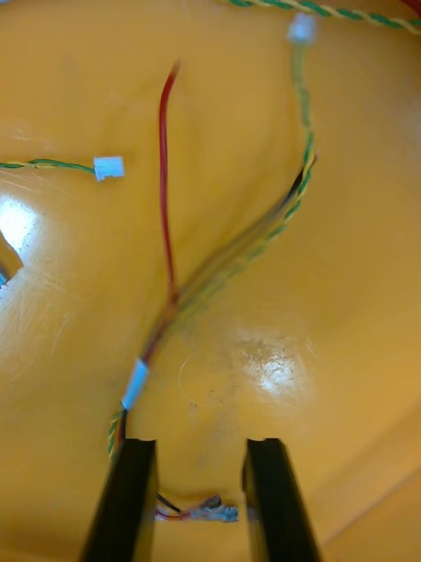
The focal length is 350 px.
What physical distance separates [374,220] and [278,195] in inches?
1.43

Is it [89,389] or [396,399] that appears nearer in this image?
[89,389]

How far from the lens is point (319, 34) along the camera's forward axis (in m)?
0.094

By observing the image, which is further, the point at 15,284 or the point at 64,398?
the point at 64,398

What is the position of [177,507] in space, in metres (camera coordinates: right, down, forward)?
(-0.013, 0.116, 0.175)

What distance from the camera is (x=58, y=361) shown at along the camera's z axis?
0.427 ft

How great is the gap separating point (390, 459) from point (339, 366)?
7.4cm

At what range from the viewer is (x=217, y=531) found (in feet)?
0.616

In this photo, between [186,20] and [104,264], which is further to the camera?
[104,264]

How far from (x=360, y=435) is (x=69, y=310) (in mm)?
146

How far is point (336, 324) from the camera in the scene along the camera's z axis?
0.137 metres

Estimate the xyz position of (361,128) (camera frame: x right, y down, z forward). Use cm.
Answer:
(4.9, -4.7, 10.6)

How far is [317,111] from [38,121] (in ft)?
0.265

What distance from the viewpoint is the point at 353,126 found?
0.106m

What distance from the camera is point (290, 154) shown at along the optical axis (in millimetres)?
107

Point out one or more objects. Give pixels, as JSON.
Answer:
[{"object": "cable", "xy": [218, 263]}]

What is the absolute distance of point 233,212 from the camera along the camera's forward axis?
113 mm

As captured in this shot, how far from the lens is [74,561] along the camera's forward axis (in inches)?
7.31
